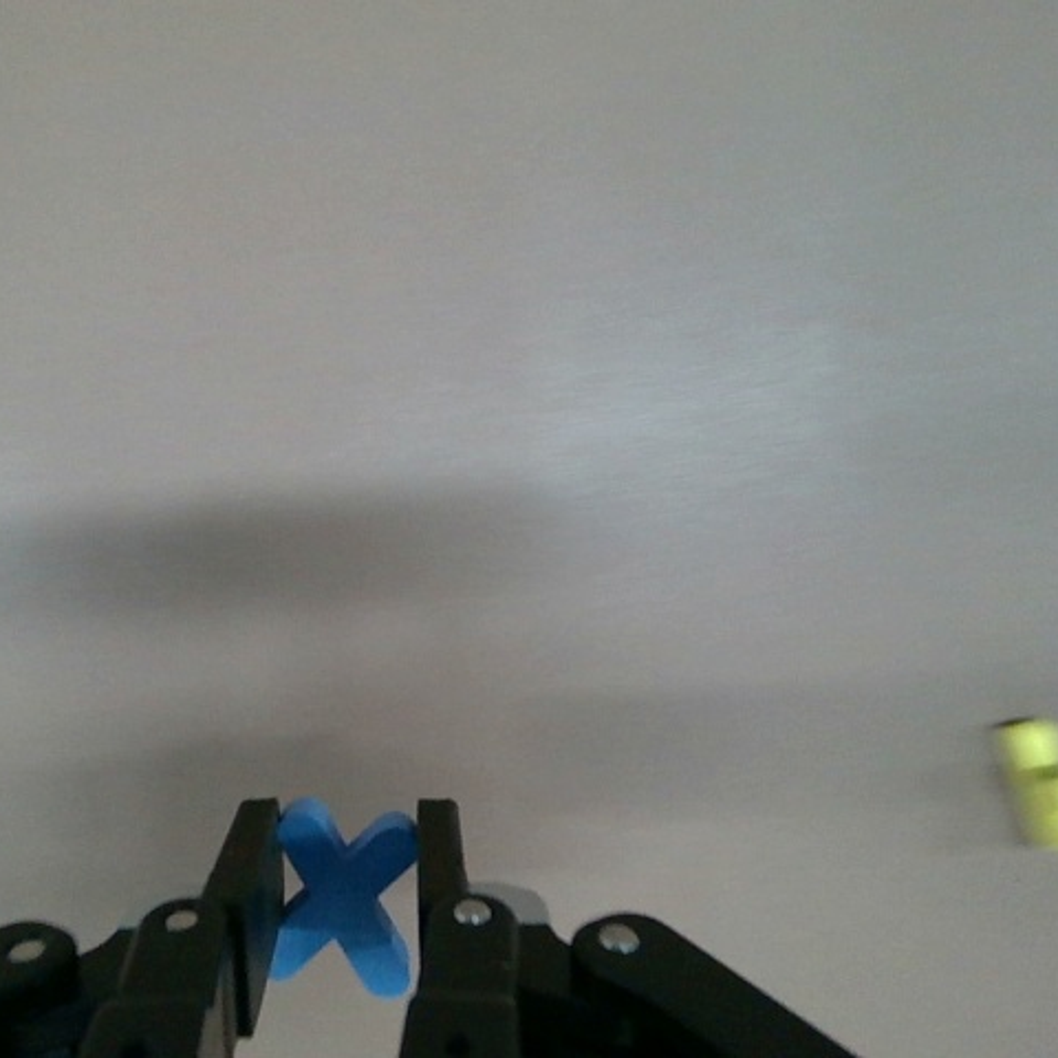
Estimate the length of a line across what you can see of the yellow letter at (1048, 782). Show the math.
Actual span ≈ 3.3 cm
Endpoints: (1048, 719), (1048, 849)
Apparent span = 849 - 719 = 130 px
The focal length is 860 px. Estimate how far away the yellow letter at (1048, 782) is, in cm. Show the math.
Distance from the camera = focal length · actual span / apparent span = 860 · 3.3 / 130 = 21.8 cm
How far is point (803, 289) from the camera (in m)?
0.218
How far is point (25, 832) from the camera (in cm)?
23.7
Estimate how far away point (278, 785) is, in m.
0.233
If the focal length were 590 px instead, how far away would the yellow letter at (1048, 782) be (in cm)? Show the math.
Distance from the camera = focal length · actual span / apparent span = 590 · 3.3 / 130 = 15.0 cm
